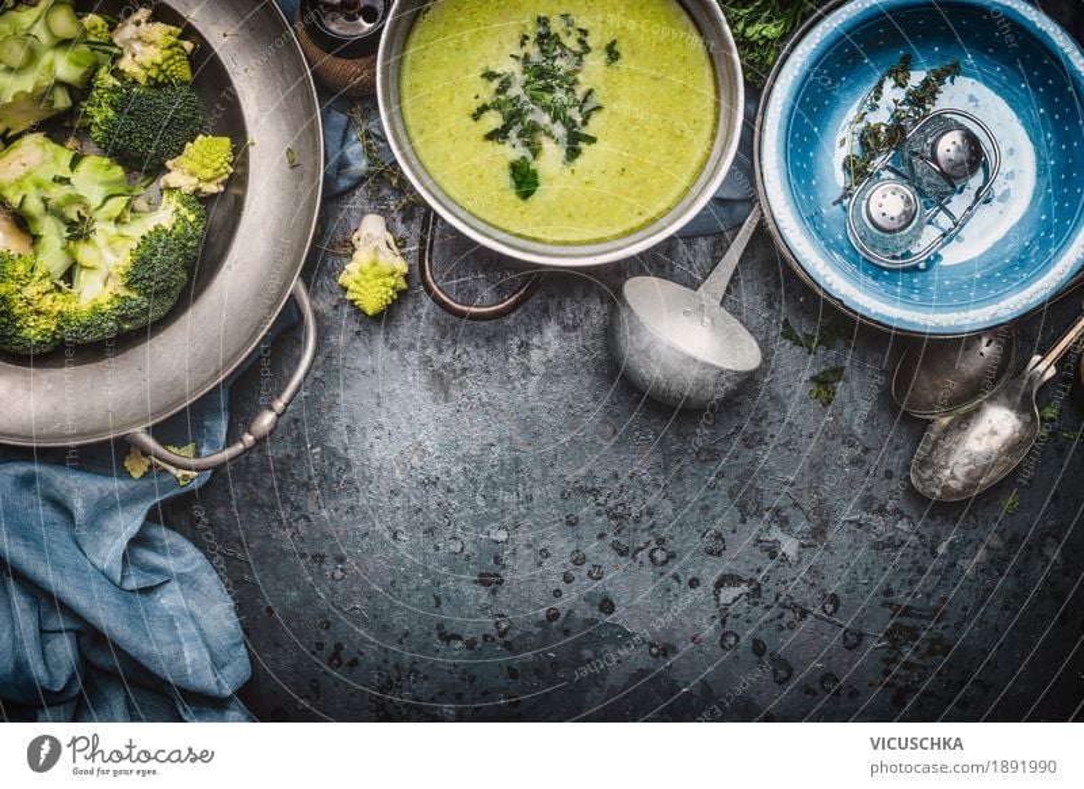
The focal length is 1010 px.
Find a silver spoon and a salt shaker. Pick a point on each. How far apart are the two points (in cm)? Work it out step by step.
Silver spoon: at (684, 335), depth ≈ 63.6 cm
Salt shaker: at (943, 156), depth ≈ 62.6 cm
Gap in the image plane ≈ 19.3 cm
Depth gap = 63.6 - 62.6 = 1.0 cm
Distance = sqrt(gap in the image plane^2 + depth gap^2) = sqrt(19.3^2 + 1.0^2) = 19.3 cm
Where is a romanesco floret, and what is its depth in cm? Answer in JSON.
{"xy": [374, 269], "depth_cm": 64.1}
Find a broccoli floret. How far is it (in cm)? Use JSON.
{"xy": [133, 269], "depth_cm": 60.5}
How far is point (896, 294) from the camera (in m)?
0.628
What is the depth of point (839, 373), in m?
0.668
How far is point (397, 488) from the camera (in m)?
0.673
